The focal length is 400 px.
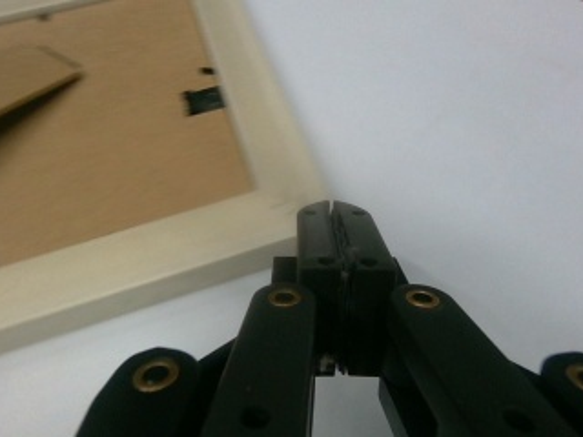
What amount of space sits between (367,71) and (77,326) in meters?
0.176

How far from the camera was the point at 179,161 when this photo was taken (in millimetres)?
183

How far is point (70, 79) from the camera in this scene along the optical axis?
0.216 meters

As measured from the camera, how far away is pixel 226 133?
0.618ft

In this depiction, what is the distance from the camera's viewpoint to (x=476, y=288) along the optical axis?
143mm

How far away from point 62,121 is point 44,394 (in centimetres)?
13.9

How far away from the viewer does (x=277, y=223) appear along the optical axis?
0.154m

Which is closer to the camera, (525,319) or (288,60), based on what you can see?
(525,319)

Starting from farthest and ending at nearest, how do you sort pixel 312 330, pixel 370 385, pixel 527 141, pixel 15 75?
pixel 15 75 → pixel 527 141 → pixel 370 385 → pixel 312 330

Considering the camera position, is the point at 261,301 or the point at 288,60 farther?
the point at 288,60

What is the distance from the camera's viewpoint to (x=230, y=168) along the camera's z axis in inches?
6.99

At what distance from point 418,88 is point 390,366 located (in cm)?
16.1

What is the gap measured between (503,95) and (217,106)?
141 millimetres

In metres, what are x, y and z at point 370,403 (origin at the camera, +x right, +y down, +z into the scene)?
(0.025, 0.059, 0.126)

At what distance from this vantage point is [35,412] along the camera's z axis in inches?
4.51

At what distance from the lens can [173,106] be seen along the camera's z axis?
0.661 ft

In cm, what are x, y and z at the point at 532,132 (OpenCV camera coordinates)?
(11.0, -4.0, 18.0)

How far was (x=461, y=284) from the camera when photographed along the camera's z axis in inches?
5.69

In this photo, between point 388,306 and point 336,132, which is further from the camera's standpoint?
point 336,132

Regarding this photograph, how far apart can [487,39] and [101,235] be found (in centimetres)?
22.0

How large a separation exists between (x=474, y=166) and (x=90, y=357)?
16.6 centimetres

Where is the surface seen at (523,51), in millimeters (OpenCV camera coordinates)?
(123, -88, 208)

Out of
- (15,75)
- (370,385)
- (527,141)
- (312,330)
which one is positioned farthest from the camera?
(15,75)
